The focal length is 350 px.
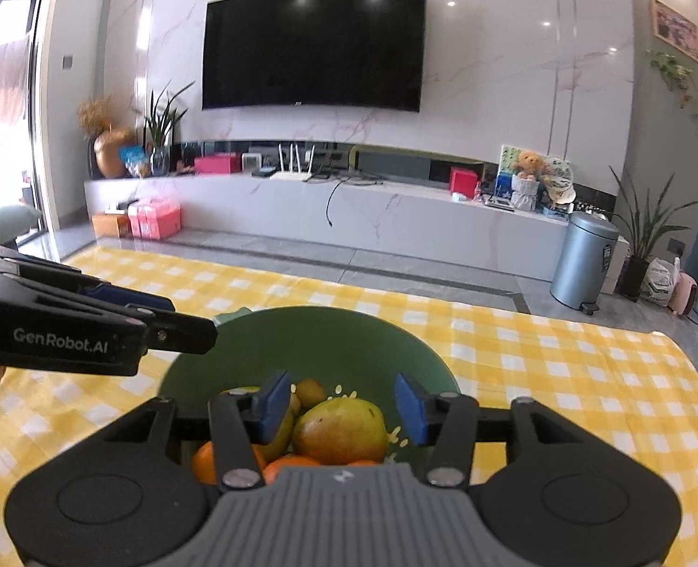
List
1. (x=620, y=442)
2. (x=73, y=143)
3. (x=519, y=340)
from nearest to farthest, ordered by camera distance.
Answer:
(x=620, y=442)
(x=519, y=340)
(x=73, y=143)

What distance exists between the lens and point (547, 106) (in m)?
1.390

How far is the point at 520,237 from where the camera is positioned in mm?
1482

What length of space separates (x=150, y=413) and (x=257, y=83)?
6.306 ft

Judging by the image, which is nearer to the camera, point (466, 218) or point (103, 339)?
point (103, 339)

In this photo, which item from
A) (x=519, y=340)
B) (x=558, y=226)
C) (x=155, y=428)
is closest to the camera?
(x=155, y=428)

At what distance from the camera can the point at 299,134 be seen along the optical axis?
1.761m

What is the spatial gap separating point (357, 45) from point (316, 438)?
1736 mm

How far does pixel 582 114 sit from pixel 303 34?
4.878ft

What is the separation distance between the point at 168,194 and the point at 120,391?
72.58 inches

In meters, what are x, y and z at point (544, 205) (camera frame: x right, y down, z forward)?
(0.995, -0.407, 1.550)

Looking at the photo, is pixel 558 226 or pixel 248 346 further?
pixel 558 226

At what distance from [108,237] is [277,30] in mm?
1546

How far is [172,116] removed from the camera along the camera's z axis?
5.812 ft

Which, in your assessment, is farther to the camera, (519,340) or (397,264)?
(397,264)

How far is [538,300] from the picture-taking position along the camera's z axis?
1.375 m

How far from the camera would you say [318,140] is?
1760 millimetres

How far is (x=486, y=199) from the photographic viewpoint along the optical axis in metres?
1.586

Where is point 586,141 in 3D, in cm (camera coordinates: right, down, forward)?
(124.9, -75.6, 140.5)

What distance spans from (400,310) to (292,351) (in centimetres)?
19.6

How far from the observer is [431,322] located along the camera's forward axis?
0.426 meters

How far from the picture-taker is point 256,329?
0.278 m

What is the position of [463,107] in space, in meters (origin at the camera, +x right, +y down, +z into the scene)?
(0.571, -0.877, 1.512)
